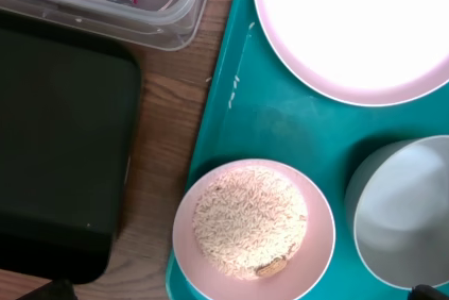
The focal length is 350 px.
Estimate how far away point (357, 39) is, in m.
0.269
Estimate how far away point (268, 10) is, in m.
0.255
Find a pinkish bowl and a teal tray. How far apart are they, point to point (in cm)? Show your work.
Pinkish bowl: pixel (264, 294), depth: about 28.0 cm
Teal tray: pixel (280, 123), depth: about 28.4 cm
Difference across the image: about 13.9 cm
Depth difference = 28.4 - 28.0 = 0.4 cm
Distance = sqrt(difference across the image^2 + depth difference^2) = sqrt(13.9^2 + 0.4^2) = 13.9 cm
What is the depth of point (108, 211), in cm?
29.5
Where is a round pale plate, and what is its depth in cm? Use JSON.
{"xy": [375, 42], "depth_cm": 27.0}
